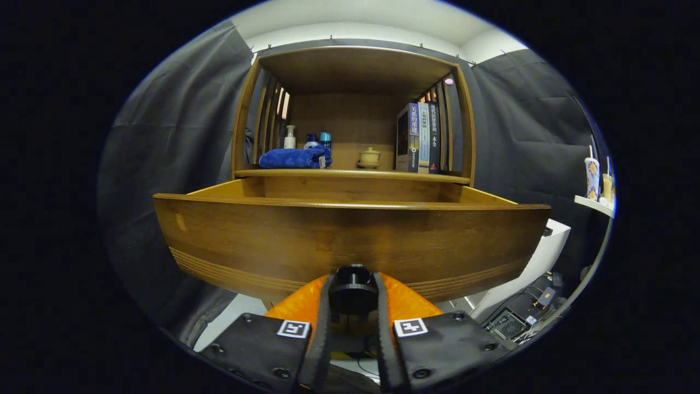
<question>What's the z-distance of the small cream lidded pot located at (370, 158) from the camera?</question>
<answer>60.9 cm.</answer>
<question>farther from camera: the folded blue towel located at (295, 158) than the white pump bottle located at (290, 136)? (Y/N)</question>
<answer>N.</answer>
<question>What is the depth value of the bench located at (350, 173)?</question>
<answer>35.6 cm.</answer>
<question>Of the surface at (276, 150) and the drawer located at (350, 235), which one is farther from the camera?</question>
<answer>The surface at (276, 150).</answer>
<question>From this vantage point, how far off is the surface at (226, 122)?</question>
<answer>83.6 cm.</answer>
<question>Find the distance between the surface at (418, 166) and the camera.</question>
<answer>50.0 cm.</answer>
